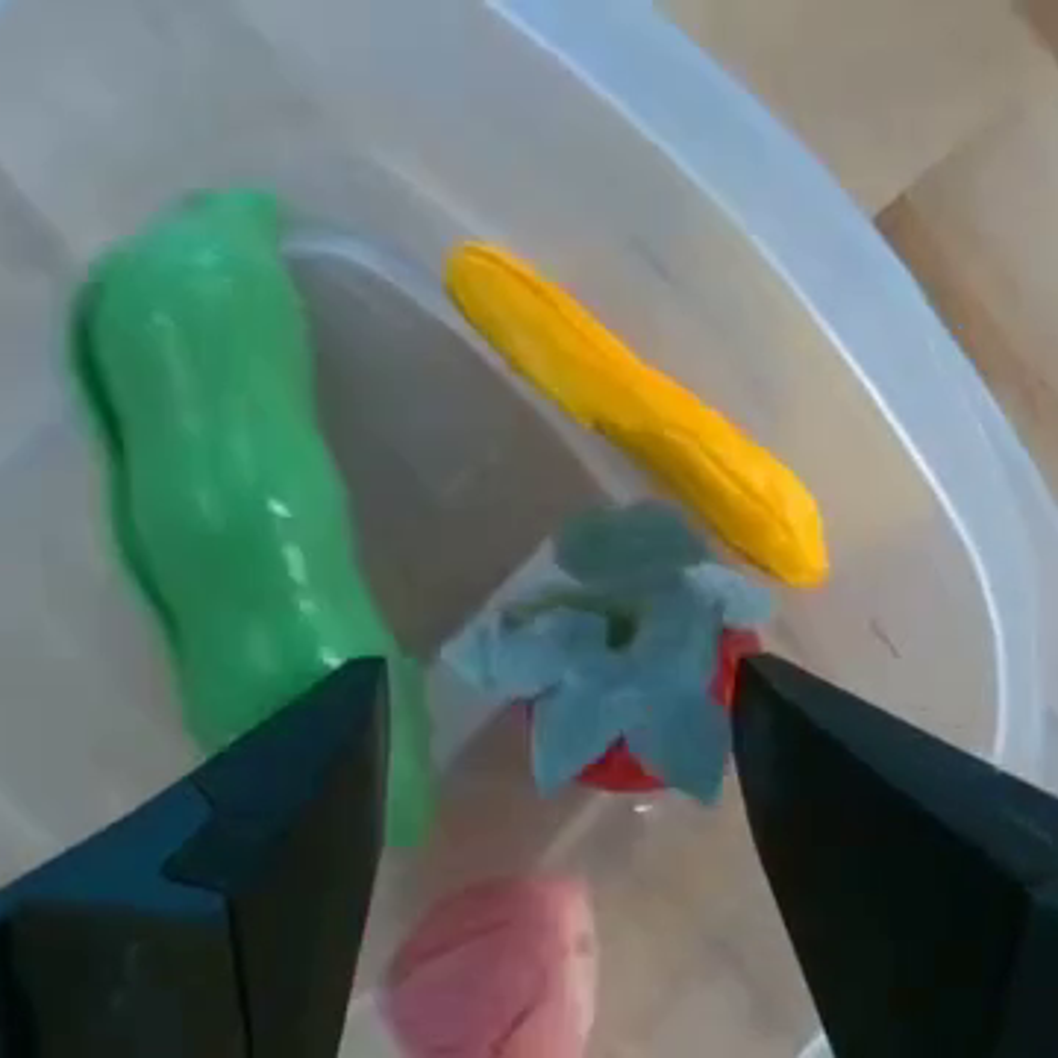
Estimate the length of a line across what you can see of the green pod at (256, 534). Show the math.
Real size: about 2.8 cm
Endpoints: (132, 572), (348, 506)
Size in pixels = sqrt((348 - 132)^2 + (572 - 506)^2) = 226 px
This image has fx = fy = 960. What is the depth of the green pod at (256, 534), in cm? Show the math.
Distance = focal length * real size / size in pixels = 960 * 2.8 / 226 = 11.9 cm
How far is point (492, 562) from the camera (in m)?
0.147
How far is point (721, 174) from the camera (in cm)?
14.4
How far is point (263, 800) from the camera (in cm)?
7.0
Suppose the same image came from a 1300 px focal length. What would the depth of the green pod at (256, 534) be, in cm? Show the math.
Distance = focal length * real size / size in pixels = 1300 * 2.8 / 226 = 16.1 cm
